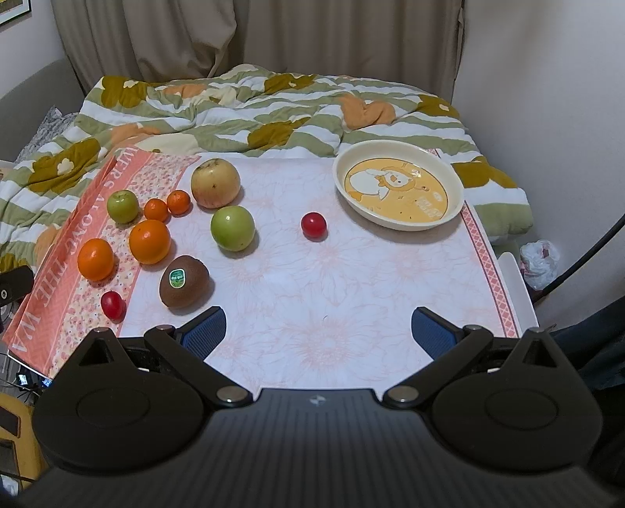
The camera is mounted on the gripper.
Given point [290, 323] and point [356, 8], return the one farther from the camera. Use a full sentence.
Between point [290, 323] and point [356, 8], the one lying at greater depth is point [356, 8].

Find the depth of point [388, 83]. Measure in cm. Use a full sentence.
The estimated depth of point [388, 83] from the camera is 124 cm.

What depth would a depth sensor at the camera report for point [227, 369] (cm)? Use a full sentence.
In camera coordinates, point [227, 369] has a depth of 26 cm.

Point [288, 54] is how far from the camera (cm)? Use a full sentence.
The depth at point [288, 54] is 130 cm.

Range to point [395, 231] (cm)? Use a full sentence.
The depth of point [395, 231] is 38 cm.

Point [363, 249] is how far from the camera (cm)? Use a full sentence.
Point [363, 249] sits 36 cm from the camera.

What distance is there between point [388, 83] and point [356, 8] (cm)? Use a full sentence.
A string stretched from point [388, 83] to point [356, 8] would measure 42 cm.

